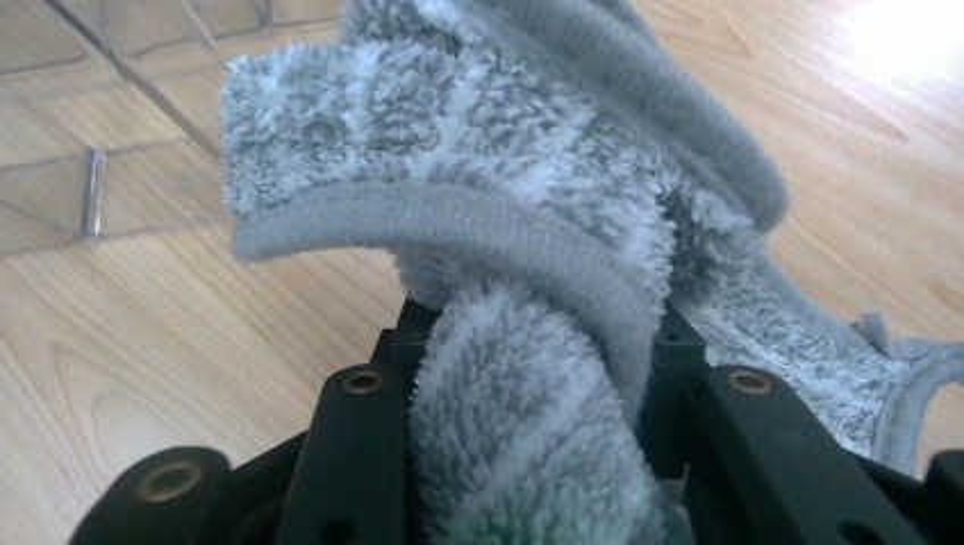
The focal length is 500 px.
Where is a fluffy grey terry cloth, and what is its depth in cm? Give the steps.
Location: (489, 139)
Opposite edges: (411, 419), (726, 117)
Span in pixels = sqrt((726 - 411)**2 + (419 - 117)**2) = 436 px
Physical span ~ 6.6 cm
Distance = focal length * physical span / span in pixels = 500 * 6.6 / 436 = 7.6 cm
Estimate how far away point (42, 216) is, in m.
0.21
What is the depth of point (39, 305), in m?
0.20
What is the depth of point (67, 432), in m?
0.18
